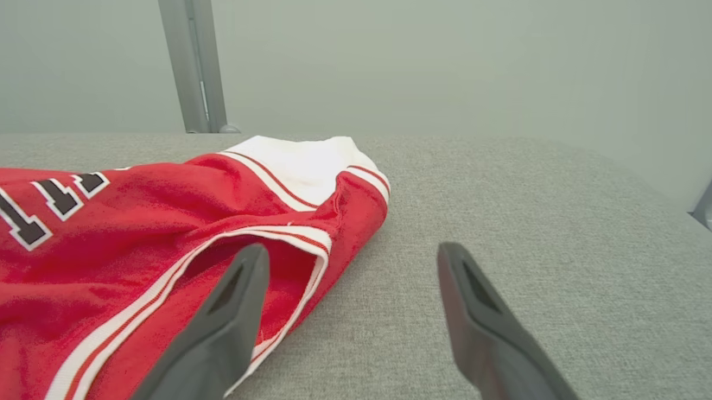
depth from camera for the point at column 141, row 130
about 72.3 cm
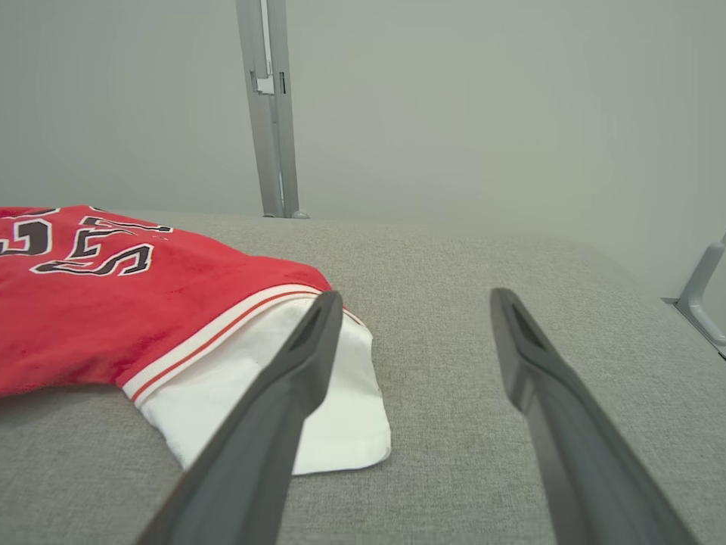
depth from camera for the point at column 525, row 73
about 63.7 cm
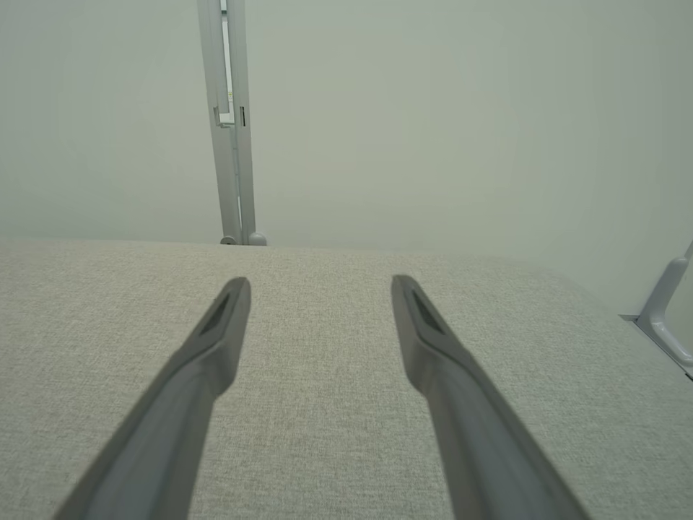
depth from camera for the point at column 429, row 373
about 8.3 cm
